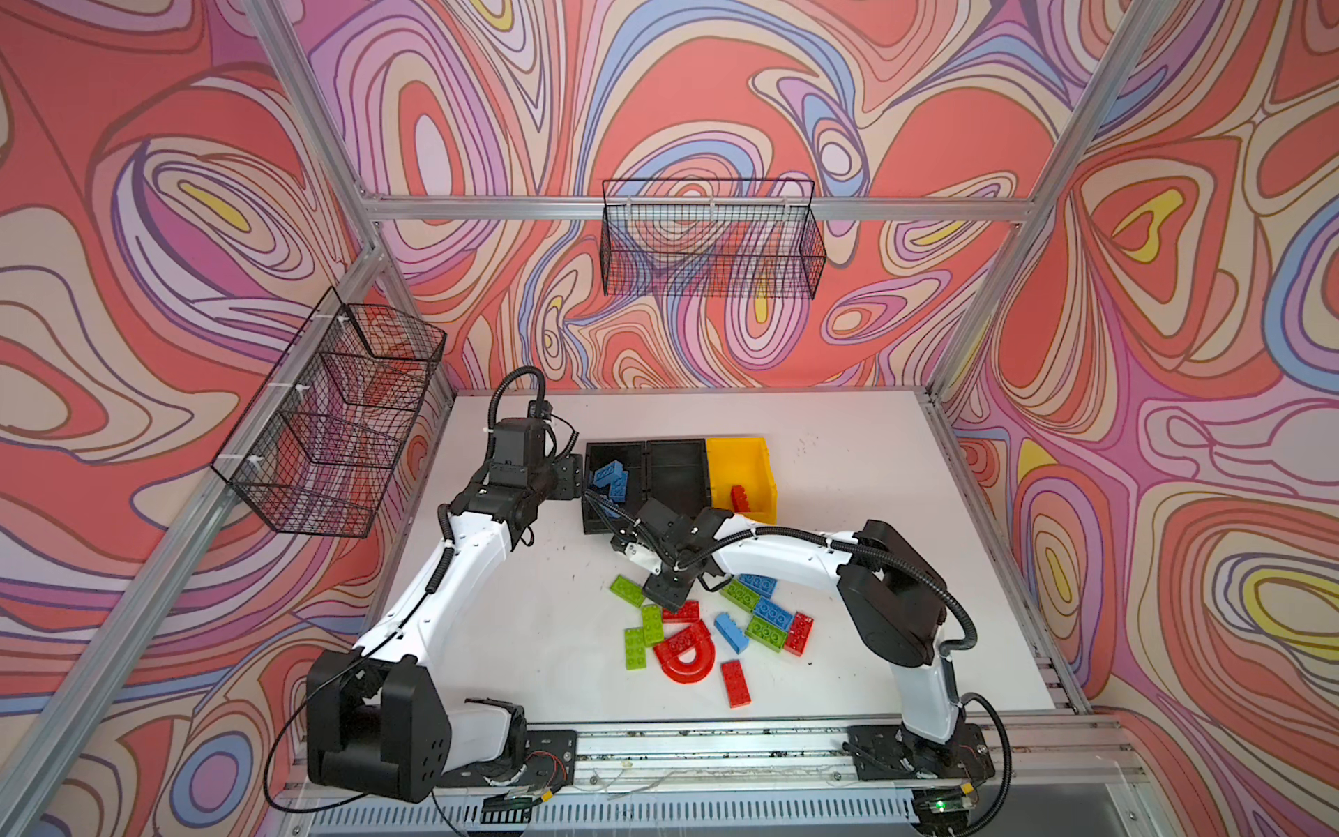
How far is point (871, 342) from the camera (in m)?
1.19
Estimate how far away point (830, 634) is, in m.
0.86
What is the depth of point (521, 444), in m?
0.63
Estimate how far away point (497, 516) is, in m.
0.56
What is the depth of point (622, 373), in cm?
124.8
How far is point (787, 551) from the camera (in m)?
0.57
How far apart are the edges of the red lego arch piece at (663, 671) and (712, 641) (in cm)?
9.3
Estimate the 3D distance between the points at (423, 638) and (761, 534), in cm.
36.4
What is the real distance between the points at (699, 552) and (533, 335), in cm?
73.2
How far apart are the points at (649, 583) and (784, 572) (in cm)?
28.0
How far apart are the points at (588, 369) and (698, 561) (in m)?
0.72
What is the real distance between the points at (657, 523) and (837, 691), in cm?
41.3
